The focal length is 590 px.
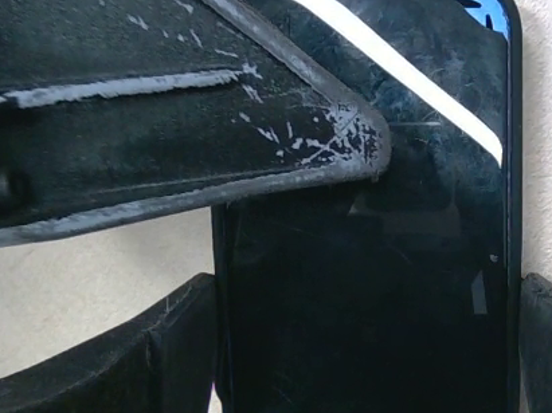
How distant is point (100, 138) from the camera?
11.5 cm

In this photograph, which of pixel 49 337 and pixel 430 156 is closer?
pixel 430 156

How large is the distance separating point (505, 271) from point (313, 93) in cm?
6.1

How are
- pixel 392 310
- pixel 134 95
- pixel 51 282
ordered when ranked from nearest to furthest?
pixel 134 95
pixel 392 310
pixel 51 282

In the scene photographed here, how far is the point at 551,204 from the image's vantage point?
0.453ft

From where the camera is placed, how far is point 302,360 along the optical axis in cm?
14.5

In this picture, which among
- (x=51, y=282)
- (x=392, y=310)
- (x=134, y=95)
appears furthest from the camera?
(x=51, y=282)

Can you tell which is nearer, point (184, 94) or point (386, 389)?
point (184, 94)

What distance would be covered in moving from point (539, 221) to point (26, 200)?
114 millimetres

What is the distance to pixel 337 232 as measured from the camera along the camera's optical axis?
0.140 metres

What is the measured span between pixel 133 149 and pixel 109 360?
4.0cm

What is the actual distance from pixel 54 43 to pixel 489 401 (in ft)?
0.394

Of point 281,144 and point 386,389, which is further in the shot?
point 386,389

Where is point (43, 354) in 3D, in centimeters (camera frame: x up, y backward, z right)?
(-6.0, -24.9, -9.1)

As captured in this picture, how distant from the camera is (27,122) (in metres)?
0.112

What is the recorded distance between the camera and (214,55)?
11.4 centimetres

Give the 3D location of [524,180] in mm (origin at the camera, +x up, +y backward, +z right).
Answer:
(7, -142, 63)

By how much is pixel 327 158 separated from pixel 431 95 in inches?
1.26

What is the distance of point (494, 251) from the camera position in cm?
13.2

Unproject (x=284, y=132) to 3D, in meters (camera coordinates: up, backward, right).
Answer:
(0.015, -0.119, 0.002)

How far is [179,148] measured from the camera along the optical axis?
0.117 metres

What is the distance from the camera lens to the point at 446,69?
0.432 feet
